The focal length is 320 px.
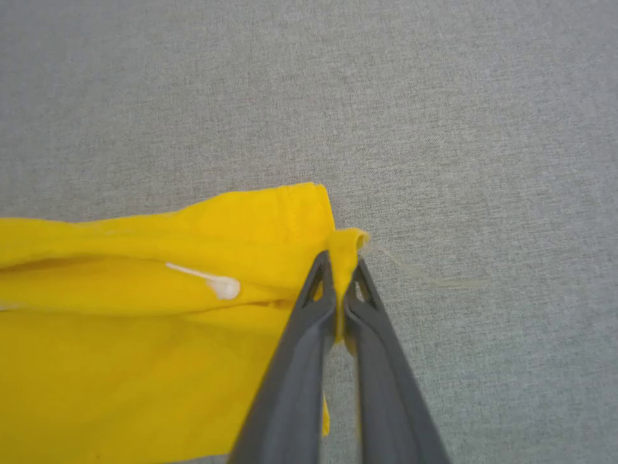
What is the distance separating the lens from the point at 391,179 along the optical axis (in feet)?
0.49

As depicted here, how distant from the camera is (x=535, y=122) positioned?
150 mm

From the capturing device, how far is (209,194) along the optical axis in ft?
0.52

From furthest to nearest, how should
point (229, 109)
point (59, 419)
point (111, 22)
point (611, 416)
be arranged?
point (111, 22)
point (229, 109)
point (59, 419)
point (611, 416)

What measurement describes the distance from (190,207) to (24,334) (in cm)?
9.4

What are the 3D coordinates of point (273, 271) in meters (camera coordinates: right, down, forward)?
(-0.013, 0.015, 0.120)

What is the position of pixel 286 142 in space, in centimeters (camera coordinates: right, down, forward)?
(-1.1, -4.5, 16.2)

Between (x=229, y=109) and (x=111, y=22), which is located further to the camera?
(x=111, y=22)

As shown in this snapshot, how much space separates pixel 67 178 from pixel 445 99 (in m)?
0.20

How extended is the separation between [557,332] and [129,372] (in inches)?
6.98

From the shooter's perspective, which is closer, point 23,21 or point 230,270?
point 230,270

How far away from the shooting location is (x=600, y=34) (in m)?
0.17

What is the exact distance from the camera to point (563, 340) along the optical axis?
0.401 feet

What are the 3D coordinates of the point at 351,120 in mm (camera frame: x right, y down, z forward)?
(22, -57, 161)

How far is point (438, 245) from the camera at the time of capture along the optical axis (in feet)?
0.45

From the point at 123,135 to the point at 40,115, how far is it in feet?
0.21

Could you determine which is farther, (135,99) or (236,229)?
(135,99)

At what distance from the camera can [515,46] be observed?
0.543ft

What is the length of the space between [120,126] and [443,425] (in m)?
0.21

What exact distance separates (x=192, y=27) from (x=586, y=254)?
0.810 feet

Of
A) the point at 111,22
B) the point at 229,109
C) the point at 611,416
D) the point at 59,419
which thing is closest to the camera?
the point at 611,416

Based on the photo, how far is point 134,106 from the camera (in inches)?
7.21

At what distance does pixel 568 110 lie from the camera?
15.0 centimetres
